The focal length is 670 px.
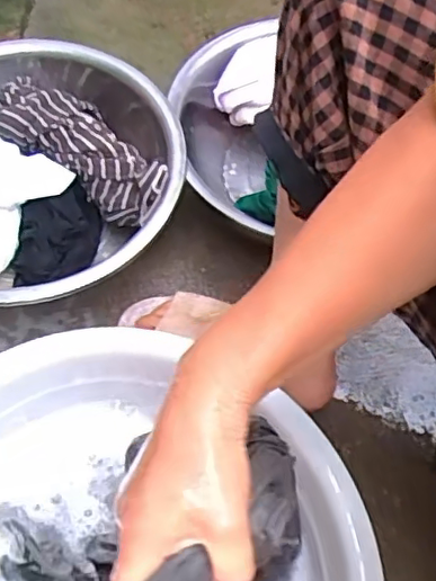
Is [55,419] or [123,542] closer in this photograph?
[123,542]

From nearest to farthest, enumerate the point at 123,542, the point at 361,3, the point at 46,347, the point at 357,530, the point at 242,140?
the point at 123,542 < the point at 361,3 < the point at 357,530 < the point at 46,347 < the point at 242,140

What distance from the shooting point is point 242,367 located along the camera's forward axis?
347 mm

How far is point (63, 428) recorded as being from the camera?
631 mm

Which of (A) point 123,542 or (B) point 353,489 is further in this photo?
(B) point 353,489

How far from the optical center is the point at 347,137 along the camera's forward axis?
461 millimetres

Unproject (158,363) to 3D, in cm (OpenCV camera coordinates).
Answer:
(-5.3, 6.4, 59.2)

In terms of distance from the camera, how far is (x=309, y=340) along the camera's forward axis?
35.7cm

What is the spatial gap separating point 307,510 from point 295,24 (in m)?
0.381

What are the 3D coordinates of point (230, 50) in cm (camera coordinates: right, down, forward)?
(1.5, -31.6, 88.6)

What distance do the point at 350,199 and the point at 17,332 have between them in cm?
51.3

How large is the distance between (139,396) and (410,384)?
31.9 cm

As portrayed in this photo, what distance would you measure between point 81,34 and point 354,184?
811 mm

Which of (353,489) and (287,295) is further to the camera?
(353,489)

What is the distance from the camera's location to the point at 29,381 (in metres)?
0.568

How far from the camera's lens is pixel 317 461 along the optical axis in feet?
1.818

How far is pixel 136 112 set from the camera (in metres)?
0.901

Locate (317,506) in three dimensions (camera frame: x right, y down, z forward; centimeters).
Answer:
(8.0, 17.6, 55.7)

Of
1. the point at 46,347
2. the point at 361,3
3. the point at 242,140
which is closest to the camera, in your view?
the point at 361,3

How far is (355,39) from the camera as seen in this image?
1.391ft

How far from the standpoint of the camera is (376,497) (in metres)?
0.701

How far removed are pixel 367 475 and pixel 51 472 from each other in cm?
32.4

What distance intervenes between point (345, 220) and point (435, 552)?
454 millimetres
